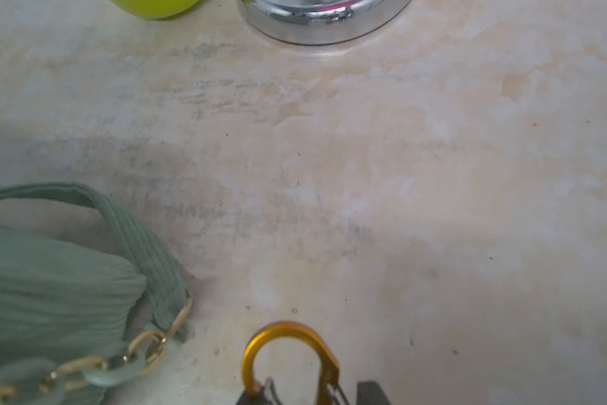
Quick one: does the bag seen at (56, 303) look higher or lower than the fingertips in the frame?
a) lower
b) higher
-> b
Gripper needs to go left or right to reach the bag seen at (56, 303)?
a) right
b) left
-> b
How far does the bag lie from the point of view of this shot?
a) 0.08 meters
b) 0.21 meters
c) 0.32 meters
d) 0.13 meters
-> d
